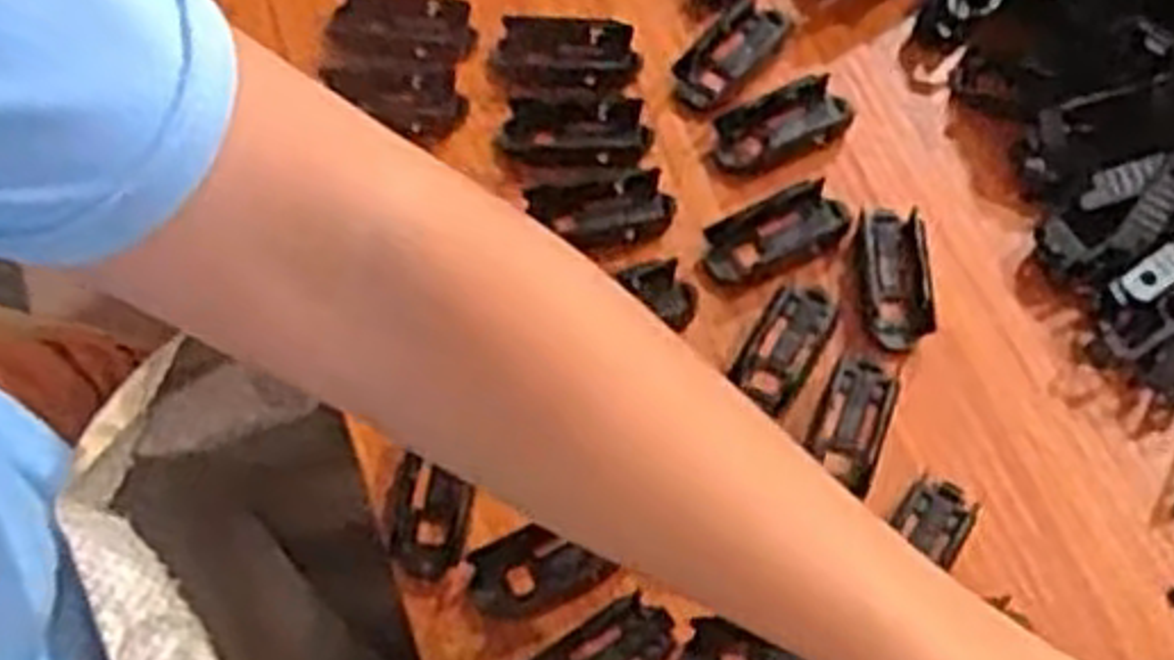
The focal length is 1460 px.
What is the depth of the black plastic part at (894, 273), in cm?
47.6
